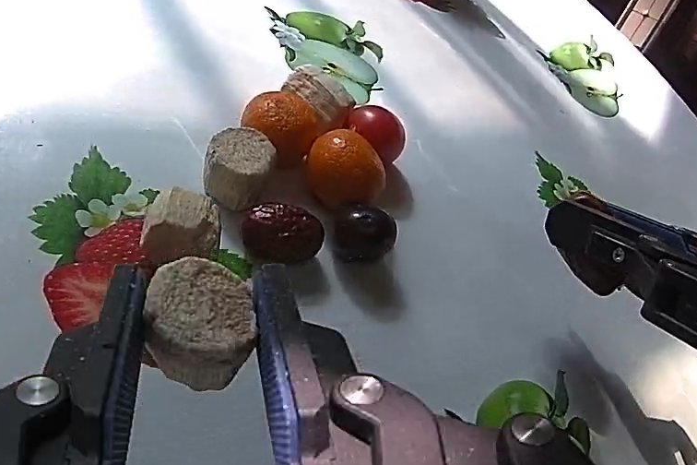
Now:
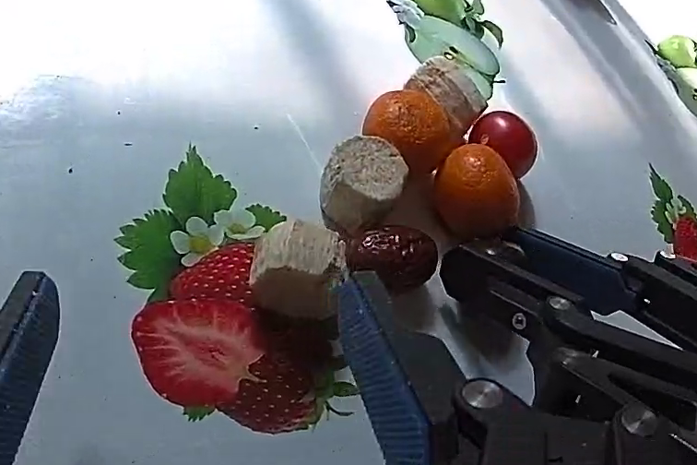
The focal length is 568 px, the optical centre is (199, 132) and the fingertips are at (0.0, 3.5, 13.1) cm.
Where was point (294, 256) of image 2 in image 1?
[171, 213]
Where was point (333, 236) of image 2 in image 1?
[207, 200]
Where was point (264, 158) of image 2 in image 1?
[155, 153]
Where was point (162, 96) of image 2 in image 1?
[67, 107]
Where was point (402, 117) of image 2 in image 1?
[270, 110]
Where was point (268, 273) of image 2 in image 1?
[152, 230]
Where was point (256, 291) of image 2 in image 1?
[146, 251]
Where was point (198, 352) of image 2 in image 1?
[99, 303]
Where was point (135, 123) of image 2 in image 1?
[45, 128]
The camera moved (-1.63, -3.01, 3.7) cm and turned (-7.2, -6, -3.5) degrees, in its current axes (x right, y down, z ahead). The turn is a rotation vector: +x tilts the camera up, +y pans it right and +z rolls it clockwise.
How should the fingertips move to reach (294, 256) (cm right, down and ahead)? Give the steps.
In image 1: (171, 213)
Lens distortion: small
Corrected for the turn = (171, 213) rotated by (7.2, 6, 3.5) degrees = (228, 141)
Parallax in y = 141 - 256 = -115 px
Pixels from centre = 141 - 132 = 9 px
Depth = (focal length · move down - pixels from centre · move ahead) / parallax = (568 · (-3.01) - 9 · 3.7) / (-115) = (-1709.68 - 33.3) / (-115) = -1742.98 / (-115) = 15.2 cm
Right of the camera = (x - centre x) · depth / focal length = (294 - 199) · 15.2 / 568 = 2.5 cm
Down from the camera = (y - centre y) · depth / focal length = (256 - 132) · 15.2 / 568 = 3.3 cm
From the fingertips = (right, down, depth) - fingertips = (2.5, 3.3, 15.2) - (0.0, 3.5, 13.1) = (2.5, -0.2, 2.1) cm
Between the fingers? no
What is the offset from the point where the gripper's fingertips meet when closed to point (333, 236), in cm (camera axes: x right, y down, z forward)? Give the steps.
In image 1: (207, 200)
Lens distortion: small
Corrected for the turn = (207, 200) rotated by (7.2, 6, 3.5) degrees = (265, 131)
Parallax in y = 131 - 236 = -105 px
Pixels from centre = 131 - 132 = -1 px
Depth = (focal length · move down - pixels from centre · move ahead) / parallax = (568 · (-3.01) - (-1) · 3.7) / (-105) = (-1709.68 - (-3.7)) / (-105) = -1705.98 / (-105) = 16.2 cm
Right of the camera ≈ 4.0 cm
Down from the camera ≈ 3.1 cm
From the fingertips = (right, down, depth) - fingertips = (4.0, 3.1, 16.2) - (0.0, 3.5, 13.1) = (4.0, -0.4, 3.1) cm
Between the fingers? no
